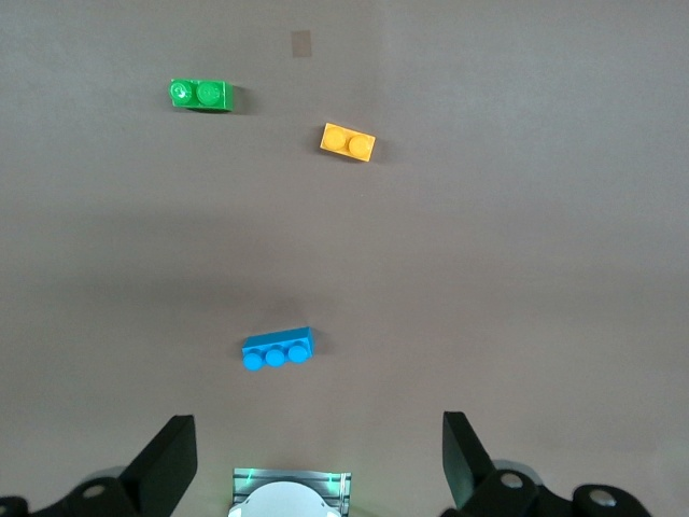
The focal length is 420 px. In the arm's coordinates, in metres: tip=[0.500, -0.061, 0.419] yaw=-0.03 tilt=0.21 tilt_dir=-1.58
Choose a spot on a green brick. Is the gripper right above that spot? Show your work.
Green brick: pixel (192, 94)
Spot straight below the gripper: (338, 218)
Gap right in the picture ≈ -0.163 m
Gap up in the picture ≈ 0.159 m
Picture right, in the arm's axes = (cos(yaw), sin(yaw)) = (cos(-0.03), sin(-0.03)) = (1.000, -0.030)
Picture up, in the arm's axes = (-sin(yaw), cos(yaw)) = (0.030, 1.000)
Move = gap right × picture right + gap up × picture up = -0.163 × (1.000, -0.030) + 0.159 × (0.030, 1.000) = (-0.158, 0.164) m
Goal = tip + move = (0.500, -0.061) + (-0.158, 0.164) = (0.342, 0.103) m
Distance to move = √((-0.158)² + 0.164²) = 0.228 m
Lined up (within 0.02 m)? 0.228 ≥ 0.02, so no
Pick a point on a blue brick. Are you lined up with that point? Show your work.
Blue brick: pixel (273, 349)
Spot straight below the gripper: (338, 218)
Gap right in the picture ≈ -0.094 m
Gap up in the picture ≈ -0.177 m
Picture right, in the arm's axes = (cos(yaw), sin(yaw)) = (cos(-0.03), sin(-0.03)) = (1.000, -0.030)
Picture up, in the arm's axes = (-sin(yaw), cos(yaw)) = (0.030, 1.000)
Move = gap right × picture right + gap up × picture up = -0.094 × (1.000, -0.030) + (-0.177) × (0.030, 1.000) = (-0.099, -0.174) m
Goal = tip + move = (0.500, -0.061) + (-0.099, -0.174) = (0.401, -0.235) m
Distance to move = √((-0.099)² + (-0.174)²) = 0.200 m
Lined up (within 0.02 m)? 0.200 ≥ 0.02, so no
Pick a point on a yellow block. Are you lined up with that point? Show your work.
Yellow block: pixel (340, 140)
Spot straight below the gripper: (338, 218)
Gap right in the picture ≈ 0.007 m
Gap up in the picture ≈ 0.103 m
Picture right, in the arm's axes = (cos(yaw), sin(yaw)) = (cos(-0.03), sin(-0.03)) = (1.000, -0.030)
Picture up, in the arm's axes = (-sin(yaw), cos(yaw)) = (0.030, 1.000)
Move = gap right × picture right + gap up × picture up = 0.007 × (1.000, -0.030) + 0.103 × (0.030, 1.000) = (0.010, 0.103) m
Goal = tip + move = (0.500, -0.061) + (0.010, 0.103) = (0.510, 0.042) m
Distance to move = √(0.010² + 0.103²) = 0.103 m
Lined up (within 0.02 m)? 0.103 ≥ 0.02, so no
